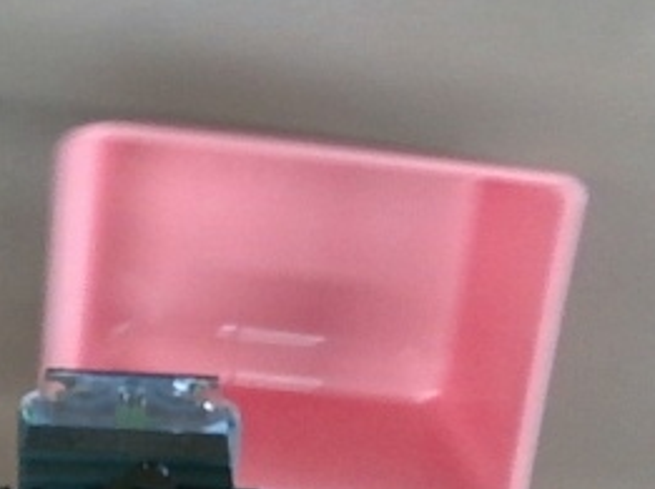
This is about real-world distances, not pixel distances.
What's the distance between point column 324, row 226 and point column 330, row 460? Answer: 7.9 centimetres
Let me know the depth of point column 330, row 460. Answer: 32.1 centimetres
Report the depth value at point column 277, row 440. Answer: 32.7 centimetres
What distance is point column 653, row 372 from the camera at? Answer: 37.5 centimetres
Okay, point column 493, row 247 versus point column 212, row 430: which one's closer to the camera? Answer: point column 212, row 430
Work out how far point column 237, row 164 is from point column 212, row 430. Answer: 18.3 centimetres
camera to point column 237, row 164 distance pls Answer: 33.3 centimetres
